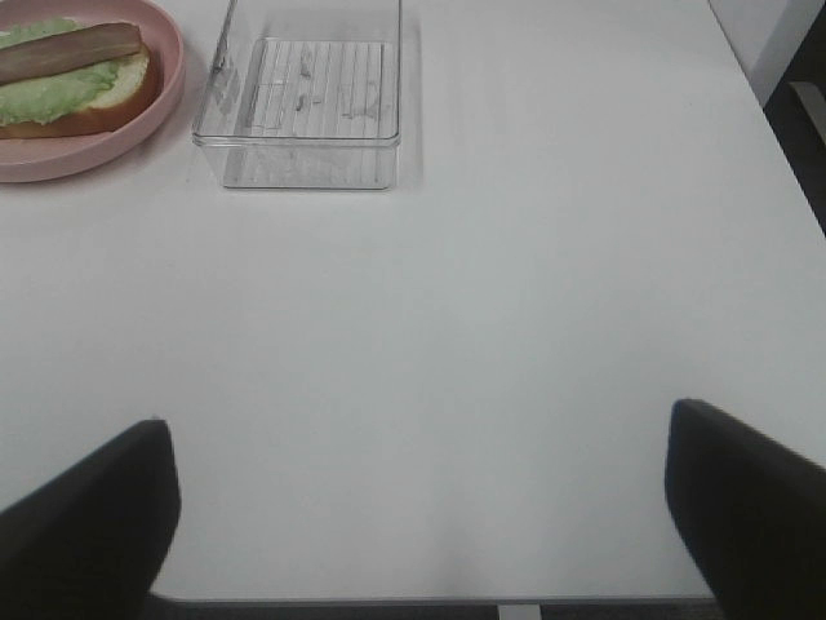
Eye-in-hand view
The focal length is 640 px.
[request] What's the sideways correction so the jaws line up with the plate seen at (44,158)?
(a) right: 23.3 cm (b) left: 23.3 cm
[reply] (b)
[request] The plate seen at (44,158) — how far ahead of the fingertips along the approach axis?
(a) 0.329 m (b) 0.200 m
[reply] (a)
